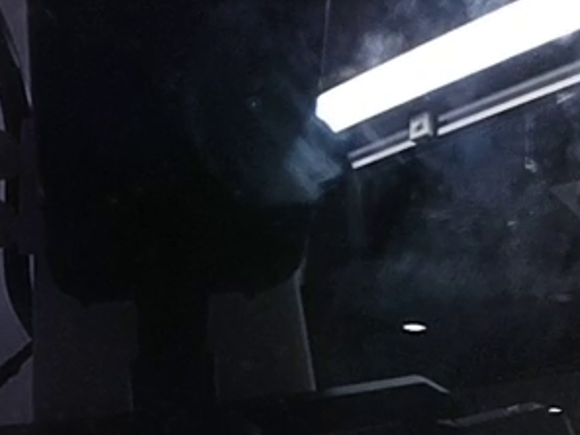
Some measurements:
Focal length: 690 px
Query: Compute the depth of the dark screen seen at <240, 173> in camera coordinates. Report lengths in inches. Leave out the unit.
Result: 2.0
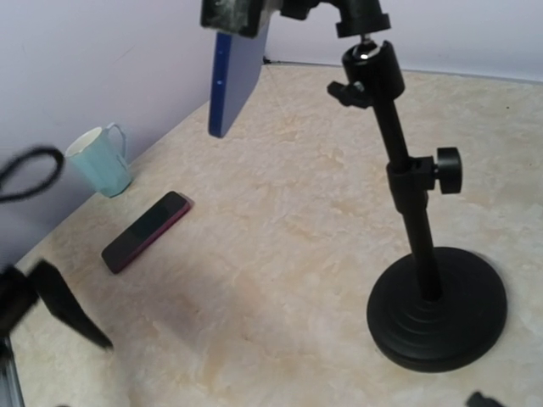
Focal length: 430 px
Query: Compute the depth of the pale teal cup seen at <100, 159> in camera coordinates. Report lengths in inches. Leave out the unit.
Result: 28.0
